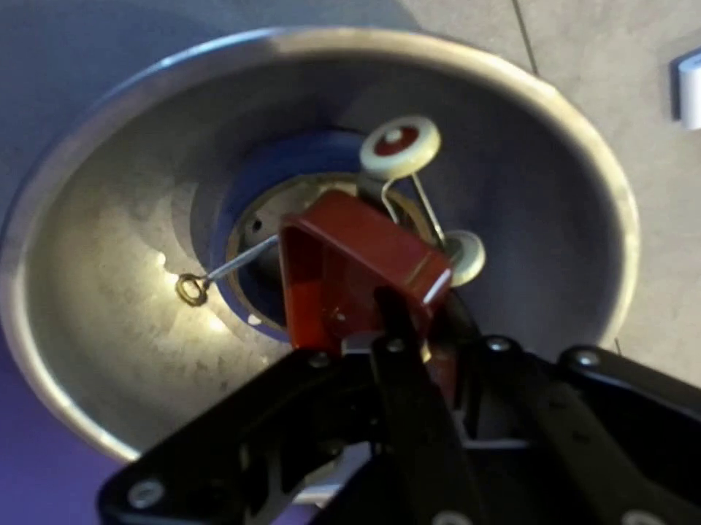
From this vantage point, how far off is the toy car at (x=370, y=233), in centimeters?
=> Roughly 14.8 centimeters from the viewpoint.
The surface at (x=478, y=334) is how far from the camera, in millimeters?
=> About 138 millimeters from the camera.
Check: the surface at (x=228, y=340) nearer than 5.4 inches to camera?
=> No
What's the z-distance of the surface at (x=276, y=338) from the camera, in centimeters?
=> Close to 23.6 centimeters.
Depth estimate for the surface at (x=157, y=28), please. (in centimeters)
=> I'd estimate 17.6 centimeters.
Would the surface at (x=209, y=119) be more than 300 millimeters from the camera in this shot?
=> No
